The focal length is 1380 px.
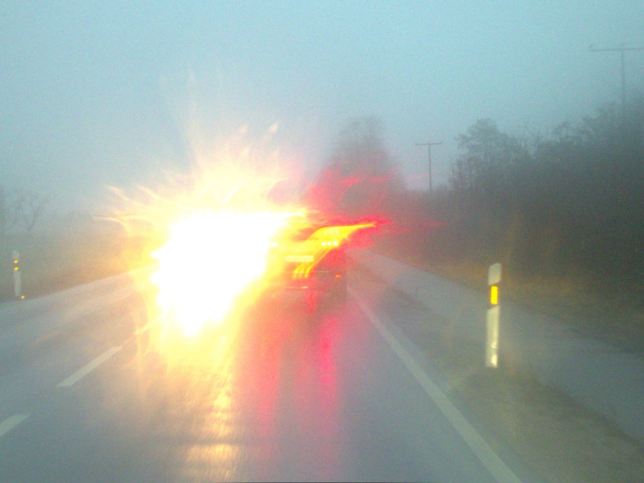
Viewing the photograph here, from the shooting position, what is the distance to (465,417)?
10.9m

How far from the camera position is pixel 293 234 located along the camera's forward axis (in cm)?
2433

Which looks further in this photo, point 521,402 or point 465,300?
point 465,300

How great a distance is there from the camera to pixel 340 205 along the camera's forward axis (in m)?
24.4

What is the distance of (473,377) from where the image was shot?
46.4ft

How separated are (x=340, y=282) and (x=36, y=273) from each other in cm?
1023

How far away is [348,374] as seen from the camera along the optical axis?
24353 mm

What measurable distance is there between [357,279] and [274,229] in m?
1.72

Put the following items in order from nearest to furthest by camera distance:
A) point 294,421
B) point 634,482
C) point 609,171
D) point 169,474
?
point 169,474, point 634,482, point 294,421, point 609,171

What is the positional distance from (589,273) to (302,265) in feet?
29.7

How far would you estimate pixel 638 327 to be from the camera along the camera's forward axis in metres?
21.5

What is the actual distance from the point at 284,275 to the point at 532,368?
33.0 feet

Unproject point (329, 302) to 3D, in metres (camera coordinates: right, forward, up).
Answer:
(0.13, 24.32, -1.07)

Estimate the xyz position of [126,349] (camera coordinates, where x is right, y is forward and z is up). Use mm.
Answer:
(-2281, 16076, -1252)

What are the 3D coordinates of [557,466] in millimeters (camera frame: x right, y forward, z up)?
(1561, 9161, -1480)

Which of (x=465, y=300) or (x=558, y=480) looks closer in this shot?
(x=558, y=480)

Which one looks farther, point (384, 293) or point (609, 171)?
point (609, 171)

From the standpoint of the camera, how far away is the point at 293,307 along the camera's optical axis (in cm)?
2438

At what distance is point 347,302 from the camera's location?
2438 cm

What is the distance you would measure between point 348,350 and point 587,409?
1272 centimetres

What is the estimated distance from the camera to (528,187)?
35792mm

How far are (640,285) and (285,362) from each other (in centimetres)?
712

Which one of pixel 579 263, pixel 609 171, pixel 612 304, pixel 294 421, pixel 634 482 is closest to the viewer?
pixel 634 482
